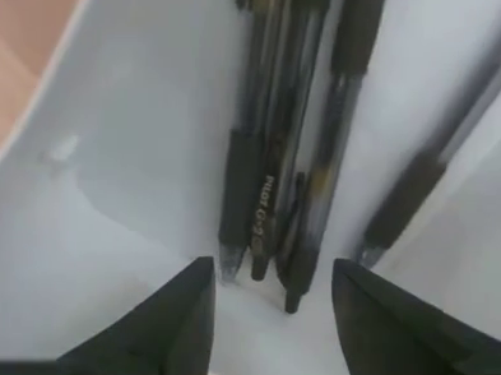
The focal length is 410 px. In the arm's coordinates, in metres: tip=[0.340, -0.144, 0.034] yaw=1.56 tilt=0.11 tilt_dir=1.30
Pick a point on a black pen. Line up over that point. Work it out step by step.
Black pen: pixel (295, 58)
Spot straight below the gripper: (258, 227)
Error right in the image ≈ 0.009 m
Error up in the image ≈ 0.055 m
Image right, in the arm's axes = (cos(yaw), sin(yaw)) = (cos(1.56), sin(1.56)) = (0.011, 1.000)
Image up, in the arm's axes = (-sin(yaw), cos(yaw)) = (-1.000, 0.011)
Move = error right × image right + error up × image up = 0.009 × (0.011, 1.000) + 0.055 × (-1.000, 0.011) = (-0.055, 0.010) m
New position = tip + move = (0.340, -0.144) + (-0.055, 0.010) = (0.285, -0.134) m
Length of the move = √((-0.055)² + 0.010²) = 0.056 m
Lined up before the move (within 0.02 m)? 0.056 ≥ 0.02, so no
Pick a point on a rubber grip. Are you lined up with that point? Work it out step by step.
Rubber grip: pixel (357, 31)
Spot straight below the gripper: (258, 227)
Error right in the image ≈ 0.027 m
Error up in the image ≈ 0.063 m
Image right, in the arm's axes = (cos(yaw), sin(yaw)) = (cos(1.56), sin(1.56)) = (0.011, 1.000)
Image up, in the arm's axes = (-sin(yaw), cos(yaw)) = (-1.000, 0.011)
Move = error right × image right + error up × image up = 0.027 × (0.011, 1.000) + 0.063 × (-1.000, 0.011) = (-0.063, 0.028) m
New position = tip + move = (0.340, -0.144) + (-0.063, 0.028) = (0.277, -0.116) m
Length of the move = √((-0.063)² + 0.028²) = 0.069 m
Lined up (within 0.02 m)? 0.069 ≥ 0.02, so no
